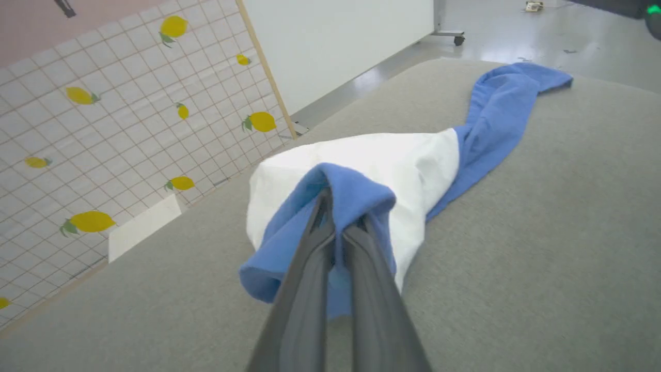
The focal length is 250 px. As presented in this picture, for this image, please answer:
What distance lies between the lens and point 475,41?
1.421 meters

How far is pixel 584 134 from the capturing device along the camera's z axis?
0.307 m

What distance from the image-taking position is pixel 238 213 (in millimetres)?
346

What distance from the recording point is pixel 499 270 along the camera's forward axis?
0.707 feet

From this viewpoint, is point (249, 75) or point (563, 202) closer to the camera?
point (563, 202)

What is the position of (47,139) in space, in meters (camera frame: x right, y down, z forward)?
(-0.689, -0.093, 0.583)

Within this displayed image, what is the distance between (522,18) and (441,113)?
1725mm

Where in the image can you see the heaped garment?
[392, 160]

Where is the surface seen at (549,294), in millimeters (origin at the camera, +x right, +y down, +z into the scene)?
(179, 96, 195)

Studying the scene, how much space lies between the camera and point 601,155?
0.278 m

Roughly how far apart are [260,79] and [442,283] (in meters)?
0.823

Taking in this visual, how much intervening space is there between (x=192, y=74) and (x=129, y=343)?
0.693 m

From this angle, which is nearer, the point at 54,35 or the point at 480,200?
the point at 480,200

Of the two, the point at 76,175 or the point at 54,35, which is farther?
the point at 76,175

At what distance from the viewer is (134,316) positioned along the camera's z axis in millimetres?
266

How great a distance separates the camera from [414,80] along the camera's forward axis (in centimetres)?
52.3

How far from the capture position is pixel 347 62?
3.997ft

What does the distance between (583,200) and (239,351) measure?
0.359 meters
